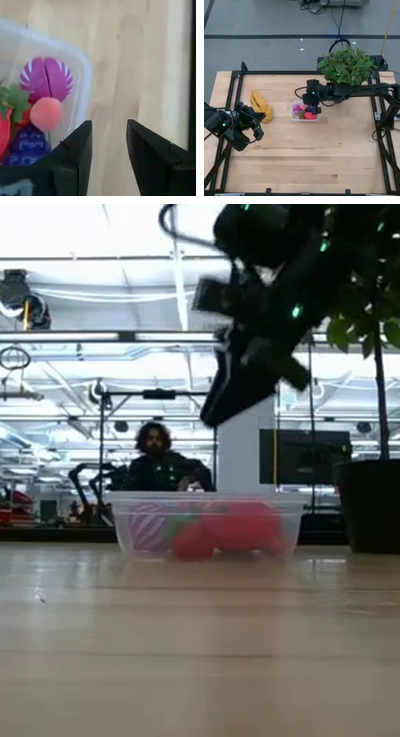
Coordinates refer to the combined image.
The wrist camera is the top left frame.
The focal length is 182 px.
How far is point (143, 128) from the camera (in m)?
0.091
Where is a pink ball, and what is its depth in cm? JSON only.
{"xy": [47, 113], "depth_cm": 17.3}
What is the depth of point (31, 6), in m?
0.233
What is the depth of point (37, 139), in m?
0.170
